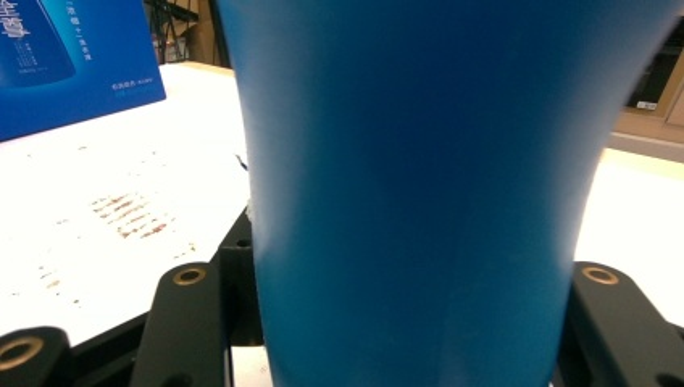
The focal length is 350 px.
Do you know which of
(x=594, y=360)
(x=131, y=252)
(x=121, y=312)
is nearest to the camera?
(x=594, y=360)

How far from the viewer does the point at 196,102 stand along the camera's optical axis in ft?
1.44

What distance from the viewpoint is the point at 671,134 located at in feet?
5.61

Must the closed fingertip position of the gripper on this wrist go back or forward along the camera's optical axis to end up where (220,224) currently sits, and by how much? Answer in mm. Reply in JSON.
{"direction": "forward", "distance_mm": 106}

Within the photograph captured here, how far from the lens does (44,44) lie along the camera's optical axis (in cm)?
34.1

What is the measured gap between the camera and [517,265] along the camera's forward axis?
0.05 metres

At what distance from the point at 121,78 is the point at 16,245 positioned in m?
0.27

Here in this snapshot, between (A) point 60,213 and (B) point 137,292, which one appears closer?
(B) point 137,292

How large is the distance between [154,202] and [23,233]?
0.07 m

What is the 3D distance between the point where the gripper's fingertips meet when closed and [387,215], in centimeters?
6.6

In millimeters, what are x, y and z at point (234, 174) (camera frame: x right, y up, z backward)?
(-83, 15, -274)

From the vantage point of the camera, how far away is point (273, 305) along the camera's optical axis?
66 mm

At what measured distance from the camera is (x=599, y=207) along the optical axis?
22.7cm

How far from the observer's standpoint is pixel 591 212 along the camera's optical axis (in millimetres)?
223

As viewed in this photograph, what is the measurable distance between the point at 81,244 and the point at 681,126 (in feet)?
7.70

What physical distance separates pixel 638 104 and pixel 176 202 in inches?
91.23

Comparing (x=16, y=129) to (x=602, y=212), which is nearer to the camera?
(x=602, y=212)

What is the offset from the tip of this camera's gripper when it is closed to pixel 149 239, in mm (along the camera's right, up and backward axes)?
(-123, -19, -96)

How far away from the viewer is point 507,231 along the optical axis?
0.155 ft

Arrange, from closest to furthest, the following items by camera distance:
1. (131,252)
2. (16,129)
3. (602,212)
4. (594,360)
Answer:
(594,360) < (131,252) < (602,212) < (16,129)

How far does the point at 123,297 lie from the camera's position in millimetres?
170

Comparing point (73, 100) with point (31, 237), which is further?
point (73, 100)

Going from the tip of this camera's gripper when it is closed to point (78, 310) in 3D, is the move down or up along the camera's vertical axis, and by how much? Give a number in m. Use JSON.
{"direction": "down", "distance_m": 0.046}

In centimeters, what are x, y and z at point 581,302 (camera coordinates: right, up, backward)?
(4.6, -2.1, -6.7)

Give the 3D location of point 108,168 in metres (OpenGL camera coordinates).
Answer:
(-0.193, 0.021, -0.289)

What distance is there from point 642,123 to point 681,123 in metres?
0.14
